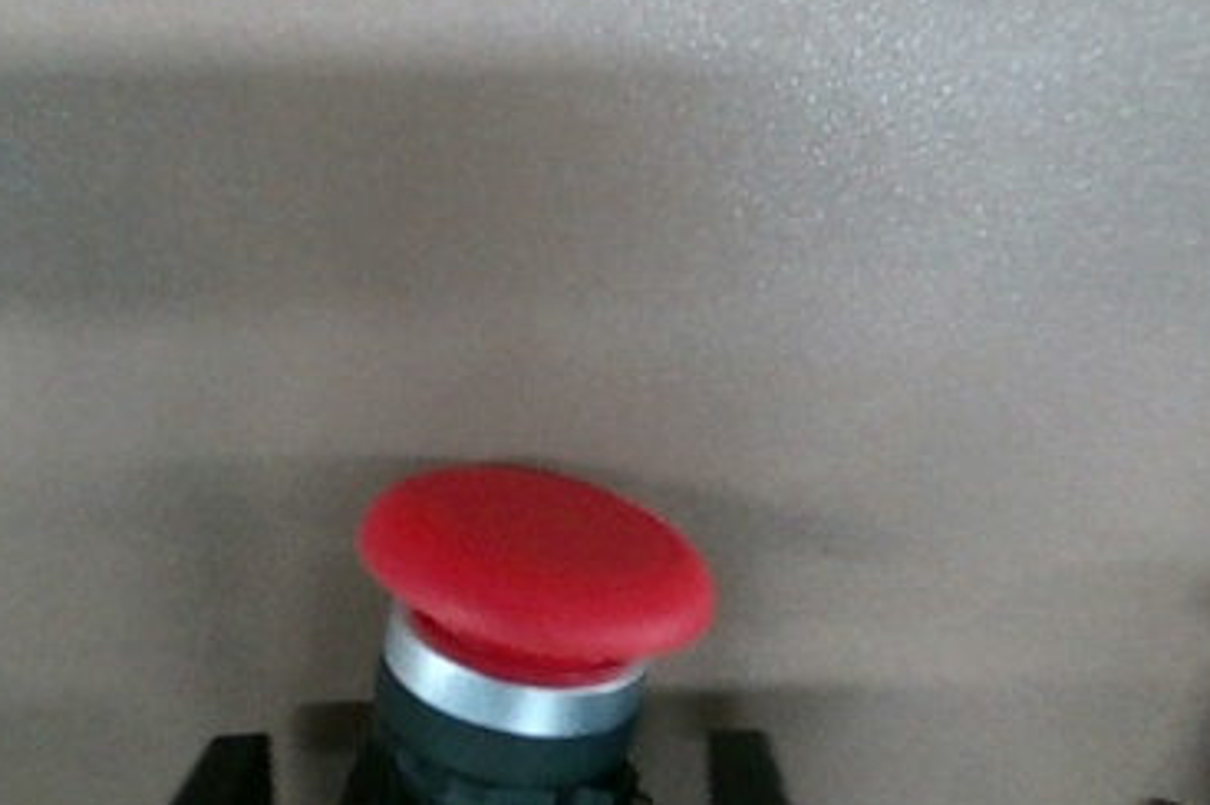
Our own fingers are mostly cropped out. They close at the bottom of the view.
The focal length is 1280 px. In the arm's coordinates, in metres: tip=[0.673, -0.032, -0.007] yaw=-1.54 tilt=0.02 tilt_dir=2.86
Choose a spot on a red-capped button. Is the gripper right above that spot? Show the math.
Red-capped button: pixel (539, 579)
Where the gripper would land: (487, 793)
Gap right in the image ≈ 0.007 m
Gap up in the image ≈ 0.039 m
Image right, in the arm's axes = (cos(yaw), sin(yaw)) = (cos(-1.54), sin(-1.54)) = (0.031, -1.000)
Image up, in the arm's axes = (-sin(yaw), cos(yaw)) = (1.000, 0.031)
Move = gap right × image right + gap up × image up = 0.007 × (0.031, -1.000) + 0.039 × (1.000, 0.031) = (0.039, -0.006) m
Target = tip + move = (0.673, -0.032) + (0.039, -0.006) = (0.712, -0.038) m
Length of the move = √(0.039² + (-0.006)²) = 0.039 m
Lined up (within 0.02 m)? 0.039 ≥ 0.02, so no
